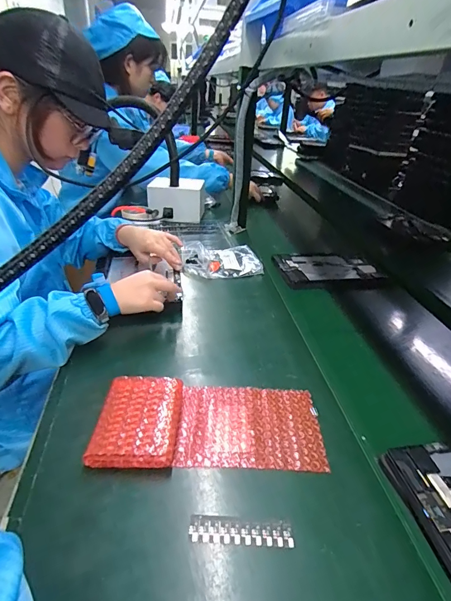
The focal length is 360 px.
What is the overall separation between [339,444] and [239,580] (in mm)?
185

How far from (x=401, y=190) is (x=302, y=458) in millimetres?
1336

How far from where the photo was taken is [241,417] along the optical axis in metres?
0.464

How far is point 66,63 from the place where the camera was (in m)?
0.563

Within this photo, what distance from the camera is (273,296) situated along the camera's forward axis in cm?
72.7

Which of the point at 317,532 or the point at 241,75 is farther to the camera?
the point at 241,75

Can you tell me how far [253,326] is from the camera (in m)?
0.635

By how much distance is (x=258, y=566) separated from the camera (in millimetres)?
329

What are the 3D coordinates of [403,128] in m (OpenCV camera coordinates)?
(0.741, -0.718, 1.520)

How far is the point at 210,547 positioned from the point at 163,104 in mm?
2607

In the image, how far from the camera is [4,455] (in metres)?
0.704

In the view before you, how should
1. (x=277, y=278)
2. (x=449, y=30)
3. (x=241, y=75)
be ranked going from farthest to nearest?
1. (x=241, y=75)
2. (x=277, y=278)
3. (x=449, y=30)

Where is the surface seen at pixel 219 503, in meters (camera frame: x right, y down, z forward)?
(-0.006, 0.208, 0.374)

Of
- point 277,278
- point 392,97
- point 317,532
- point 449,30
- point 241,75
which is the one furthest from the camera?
point 392,97

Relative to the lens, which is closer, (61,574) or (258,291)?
(61,574)

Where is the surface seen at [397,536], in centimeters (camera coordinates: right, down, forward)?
(16.6, 22.8, 35.2)

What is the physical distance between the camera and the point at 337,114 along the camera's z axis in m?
1.862

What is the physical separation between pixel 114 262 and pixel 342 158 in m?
1.405

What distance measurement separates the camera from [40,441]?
16.78 inches

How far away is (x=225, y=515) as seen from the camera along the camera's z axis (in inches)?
14.34

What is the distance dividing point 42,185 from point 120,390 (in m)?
0.511

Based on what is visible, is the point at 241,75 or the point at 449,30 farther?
the point at 241,75

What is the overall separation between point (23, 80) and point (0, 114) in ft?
0.231
